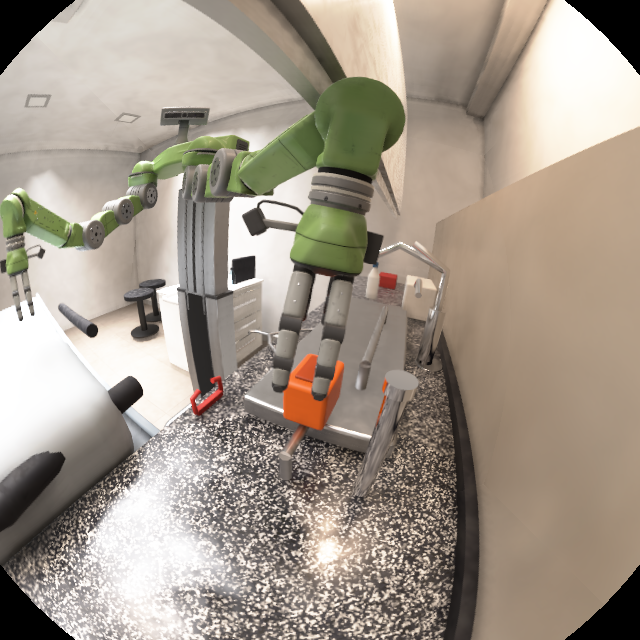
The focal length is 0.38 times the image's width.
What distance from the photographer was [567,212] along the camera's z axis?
178mm

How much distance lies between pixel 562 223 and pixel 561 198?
0.128 feet

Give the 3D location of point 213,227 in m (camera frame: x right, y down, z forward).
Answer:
(-0.408, -0.354, 0.823)

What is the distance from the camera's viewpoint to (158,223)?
2893 mm

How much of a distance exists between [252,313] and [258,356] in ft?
5.558

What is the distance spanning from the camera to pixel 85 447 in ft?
0.728

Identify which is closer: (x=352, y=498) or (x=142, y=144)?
(x=352, y=498)

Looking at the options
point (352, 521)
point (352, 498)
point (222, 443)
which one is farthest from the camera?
point (222, 443)

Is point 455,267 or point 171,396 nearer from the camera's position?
point 455,267

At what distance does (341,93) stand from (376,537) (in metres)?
0.522

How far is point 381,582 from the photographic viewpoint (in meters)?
0.177

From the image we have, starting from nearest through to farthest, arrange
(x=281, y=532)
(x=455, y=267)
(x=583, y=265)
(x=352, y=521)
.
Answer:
(x=583, y=265) → (x=281, y=532) → (x=352, y=521) → (x=455, y=267)

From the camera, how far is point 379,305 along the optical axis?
1137 mm

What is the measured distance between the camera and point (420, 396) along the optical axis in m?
0.584

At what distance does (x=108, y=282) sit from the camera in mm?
2890

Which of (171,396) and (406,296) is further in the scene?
(171,396)

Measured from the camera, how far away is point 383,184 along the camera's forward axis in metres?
0.700

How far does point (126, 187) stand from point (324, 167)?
179.34 inches

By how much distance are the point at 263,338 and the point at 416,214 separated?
2.067 metres

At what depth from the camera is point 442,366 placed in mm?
727

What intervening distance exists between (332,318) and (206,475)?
356 millimetres

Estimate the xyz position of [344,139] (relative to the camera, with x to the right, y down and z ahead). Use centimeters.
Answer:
(2.0, -14.9, 16.2)

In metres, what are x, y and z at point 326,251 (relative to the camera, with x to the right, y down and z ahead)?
(0.005, -0.055, 0.189)
